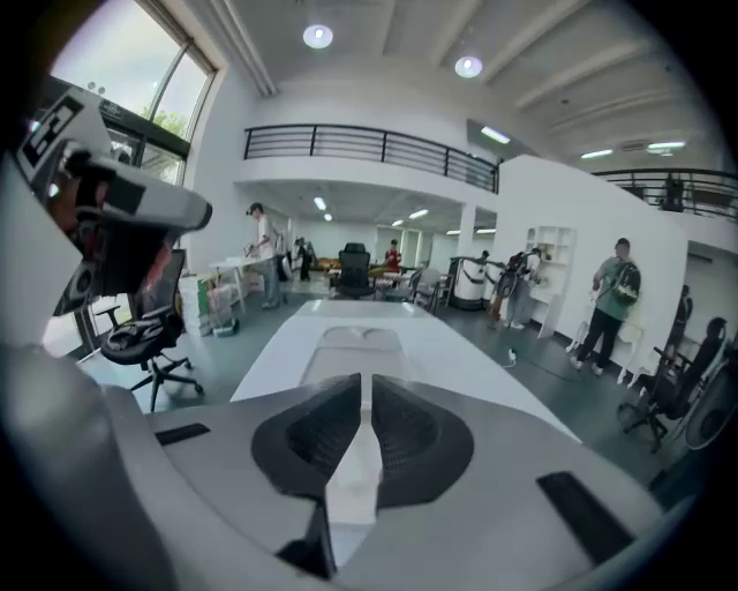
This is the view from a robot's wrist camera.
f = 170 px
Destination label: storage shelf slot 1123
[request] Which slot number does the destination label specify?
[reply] The destination label specifies slot 1123.
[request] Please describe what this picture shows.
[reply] The picture is a fisheye view over a gripper with dark fingers, facing a white table in a spacious indoor room with office chairs, several people and a railed upper level.
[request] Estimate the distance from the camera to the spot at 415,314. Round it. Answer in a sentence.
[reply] The spot at 415,314 has a depth from the camera of 0.9 metres.
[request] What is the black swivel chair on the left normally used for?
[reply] It is normally used for sitting, typically while working at a desk.
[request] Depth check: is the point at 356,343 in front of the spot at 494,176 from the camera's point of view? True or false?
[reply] true
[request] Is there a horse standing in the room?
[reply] No, there is no horse in the room.
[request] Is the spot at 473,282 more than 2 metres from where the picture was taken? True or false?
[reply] true
